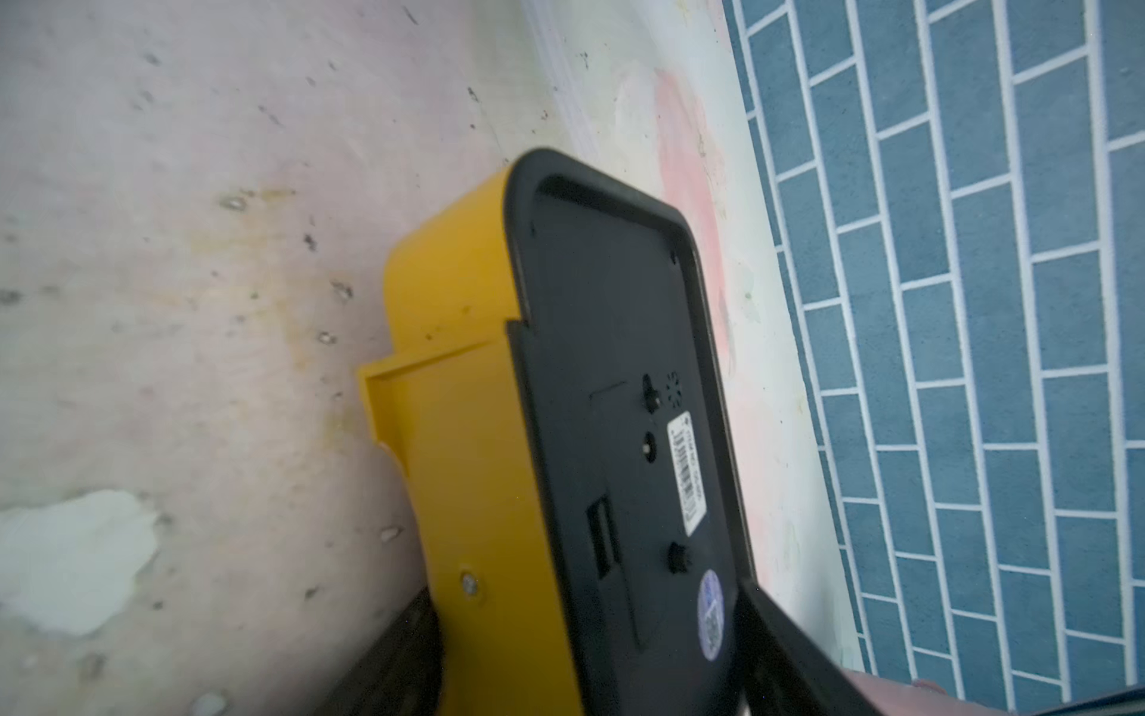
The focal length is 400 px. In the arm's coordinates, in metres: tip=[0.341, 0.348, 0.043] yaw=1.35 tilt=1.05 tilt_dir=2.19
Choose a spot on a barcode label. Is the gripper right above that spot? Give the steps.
Barcode label: at (681, 438)
Going straight down, the gripper lands at: (501, 578)
Gap right in the picture: about 0.032 m
Gap up in the picture: about 0.037 m
Picture right, in the arm's axes = (cos(yaw), sin(yaw)) = (cos(1.35), sin(1.35)) = (0.219, 0.976)
Picture up, in the arm's axes = (-sin(yaw), cos(yaw)) = (-0.976, 0.219)
Move = gap right * picture right + gap up * picture up = 0.032 * (0.219, 0.976) + 0.037 * (-0.976, 0.219) = (-0.029, 0.039) m
Target = tip + move = (0.341, 0.348) + (-0.029, 0.039) = (0.312, 0.387) m
Length of the move = sqrt((-0.029)^2 + 0.039^2) = 0.049 m
Lined up (within 0.02 m)? 0.049 >= 0.02, so no
